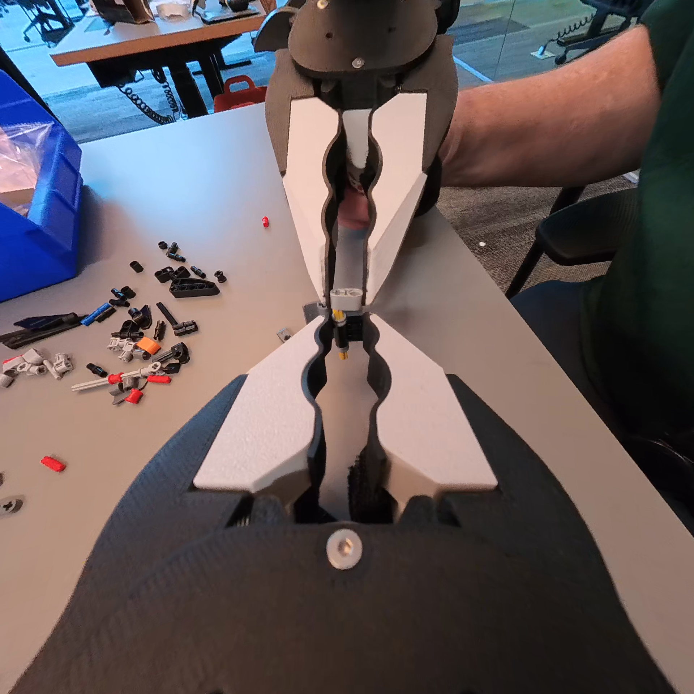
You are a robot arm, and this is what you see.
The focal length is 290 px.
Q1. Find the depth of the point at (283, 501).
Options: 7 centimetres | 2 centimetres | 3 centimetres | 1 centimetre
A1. 7 centimetres

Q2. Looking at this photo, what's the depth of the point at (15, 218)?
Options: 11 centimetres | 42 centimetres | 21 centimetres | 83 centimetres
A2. 21 centimetres

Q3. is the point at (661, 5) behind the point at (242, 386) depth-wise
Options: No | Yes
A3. Yes

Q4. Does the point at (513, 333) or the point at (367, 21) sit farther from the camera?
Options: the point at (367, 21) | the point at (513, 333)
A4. the point at (513, 333)

